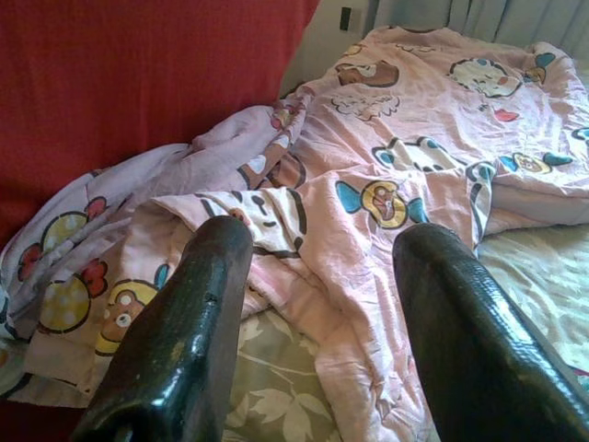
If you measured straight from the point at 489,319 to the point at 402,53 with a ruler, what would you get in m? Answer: 1.132 meters
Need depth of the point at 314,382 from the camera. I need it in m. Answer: 0.377 meters
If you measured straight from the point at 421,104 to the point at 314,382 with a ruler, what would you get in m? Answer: 0.675 meters
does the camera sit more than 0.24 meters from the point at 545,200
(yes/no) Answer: yes
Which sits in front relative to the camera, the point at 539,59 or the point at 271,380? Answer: the point at 271,380
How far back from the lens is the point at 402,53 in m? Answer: 1.046 meters
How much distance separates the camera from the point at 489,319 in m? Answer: 0.061 meters
